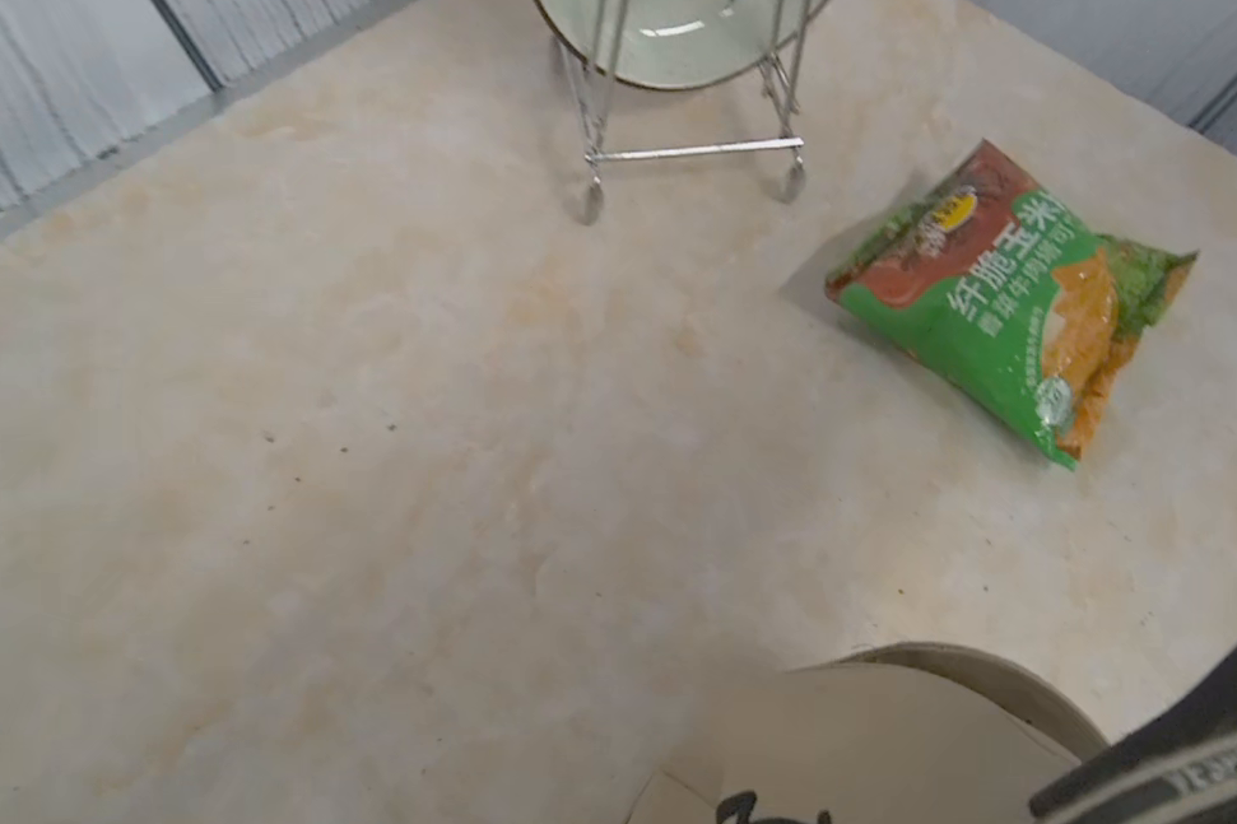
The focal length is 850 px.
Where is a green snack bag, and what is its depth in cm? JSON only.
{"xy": [991, 285], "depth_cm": 38.6}
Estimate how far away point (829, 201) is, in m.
0.467
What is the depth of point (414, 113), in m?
0.463
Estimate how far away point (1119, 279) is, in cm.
39.3
